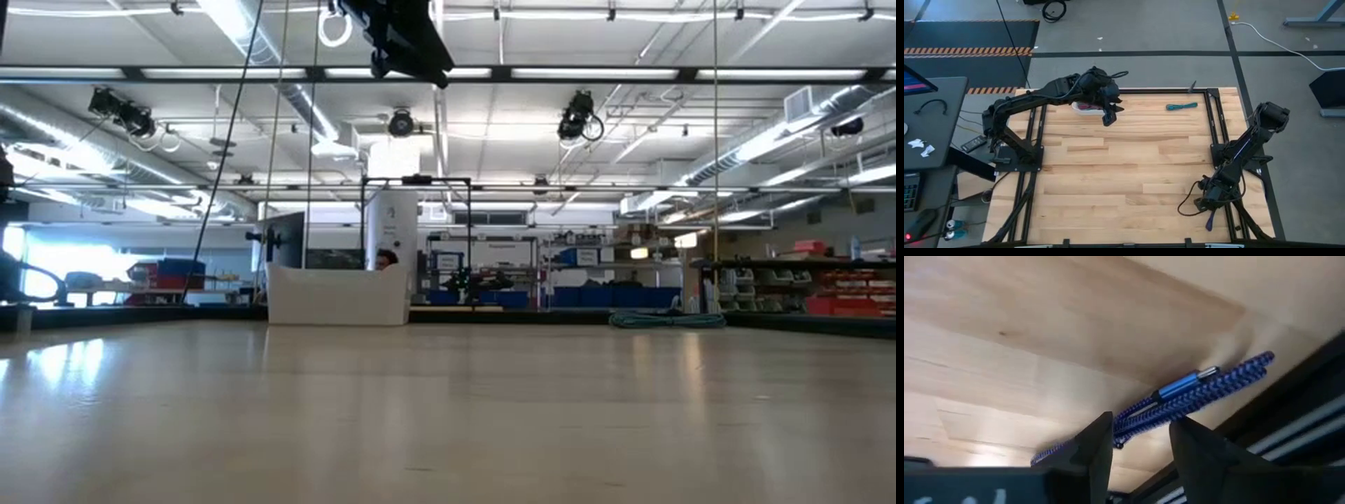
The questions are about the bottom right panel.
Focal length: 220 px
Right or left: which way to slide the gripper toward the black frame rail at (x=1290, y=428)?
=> right
